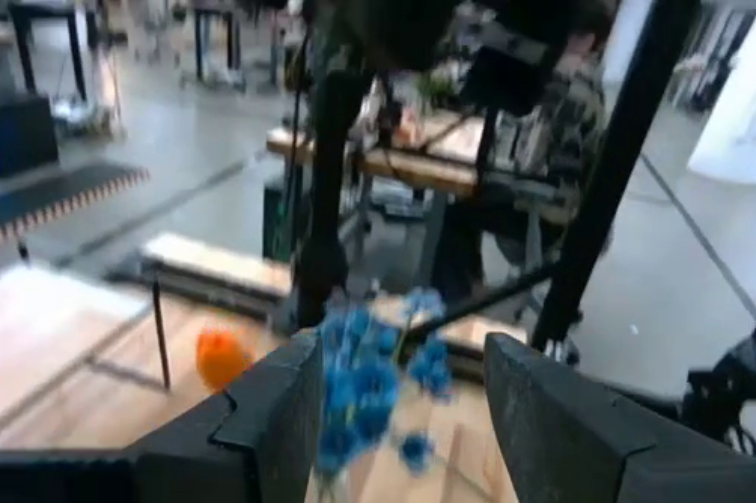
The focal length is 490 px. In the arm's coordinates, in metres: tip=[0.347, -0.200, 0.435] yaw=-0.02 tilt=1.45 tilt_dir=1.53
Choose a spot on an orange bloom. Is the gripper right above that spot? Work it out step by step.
Orange bloom: pixel (220, 356)
Going straight down, the gripper lands: below the picture
Error right in the picture ≈ -0.079 m
Error up in the picture ≈ 0.154 m
Picture right, in the arm's axes = (cos(yaw), sin(yaw)) = (cos(-0.02), sin(-0.02)) = (1.000, -0.020)
Picture up, in the arm's axes = (-sin(yaw), cos(yaw)) = (0.020, 1.000)
Move = error right × picture right + error up × picture up = -0.079 × (1.000, -0.020) + 0.154 × (0.020, 1.000) = (-0.076, 0.156) m
Target = tip + move = (0.347, -0.200) + (-0.076, 0.156) = (0.271, -0.044) m
Length of the move = √((-0.076)² + 0.156²) = 0.174 m
Lined up (within 0.02 m)? 0.174 ≥ 0.02, so no
